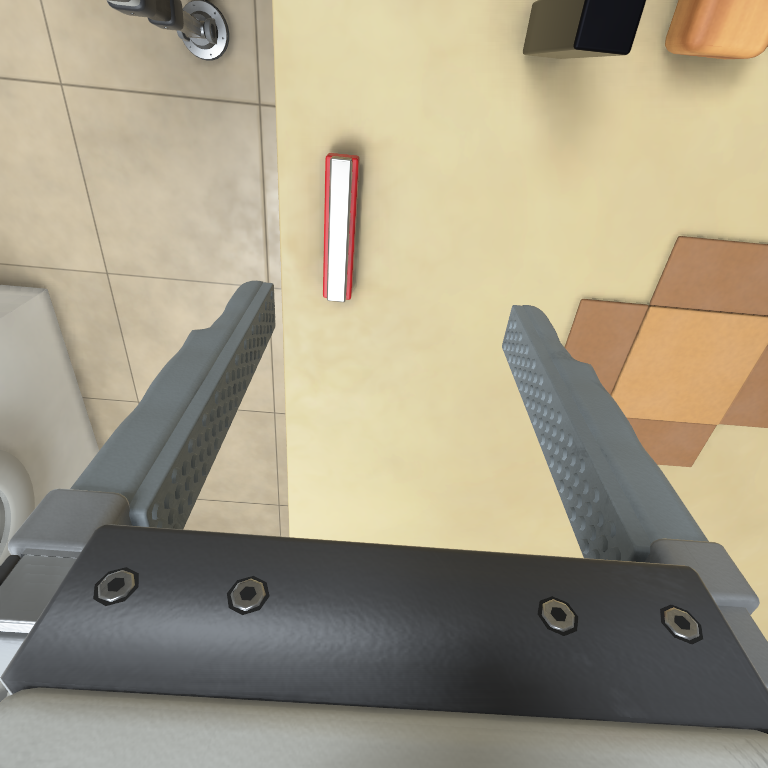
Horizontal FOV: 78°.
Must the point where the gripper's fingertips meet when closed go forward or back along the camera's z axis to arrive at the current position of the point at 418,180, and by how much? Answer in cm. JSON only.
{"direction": "forward", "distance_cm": 19.6}

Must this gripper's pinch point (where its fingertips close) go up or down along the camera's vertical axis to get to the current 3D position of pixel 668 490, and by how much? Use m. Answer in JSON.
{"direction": "down", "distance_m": 0.044}

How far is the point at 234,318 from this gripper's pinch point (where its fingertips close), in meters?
0.055

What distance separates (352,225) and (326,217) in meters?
0.021

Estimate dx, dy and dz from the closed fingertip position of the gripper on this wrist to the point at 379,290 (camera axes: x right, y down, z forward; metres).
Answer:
(-0.007, -0.057, 0.246)

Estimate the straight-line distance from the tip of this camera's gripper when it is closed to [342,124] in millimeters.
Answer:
242

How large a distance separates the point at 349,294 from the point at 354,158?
0.342 feet

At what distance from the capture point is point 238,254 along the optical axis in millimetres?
1214

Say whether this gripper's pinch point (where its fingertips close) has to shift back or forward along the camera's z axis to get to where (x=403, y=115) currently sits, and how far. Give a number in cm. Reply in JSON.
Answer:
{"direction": "forward", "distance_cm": 17.3}

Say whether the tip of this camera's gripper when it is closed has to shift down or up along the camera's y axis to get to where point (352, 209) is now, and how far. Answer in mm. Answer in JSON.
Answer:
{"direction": "up", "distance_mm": 108}

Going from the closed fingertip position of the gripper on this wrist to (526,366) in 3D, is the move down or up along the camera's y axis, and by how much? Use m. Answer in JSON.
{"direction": "down", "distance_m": 0.019}

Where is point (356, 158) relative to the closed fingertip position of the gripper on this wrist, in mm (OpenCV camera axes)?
(-23, -138, 175)

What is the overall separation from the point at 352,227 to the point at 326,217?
2.1 cm

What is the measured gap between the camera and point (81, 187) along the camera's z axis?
113.0 cm

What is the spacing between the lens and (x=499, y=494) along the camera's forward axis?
54.9 centimetres

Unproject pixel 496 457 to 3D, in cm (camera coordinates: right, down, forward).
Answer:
(12.2, 8.0, 51.7)

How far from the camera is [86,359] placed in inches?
54.91

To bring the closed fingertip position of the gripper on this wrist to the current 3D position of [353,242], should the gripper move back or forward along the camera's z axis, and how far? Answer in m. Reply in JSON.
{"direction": "forward", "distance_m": 0.208}

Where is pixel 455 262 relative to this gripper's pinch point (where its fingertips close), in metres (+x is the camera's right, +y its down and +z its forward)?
(0.057, -0.078, 0.231)

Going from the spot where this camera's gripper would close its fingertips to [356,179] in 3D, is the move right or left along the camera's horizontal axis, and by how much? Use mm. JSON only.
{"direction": "left", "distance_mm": 23}
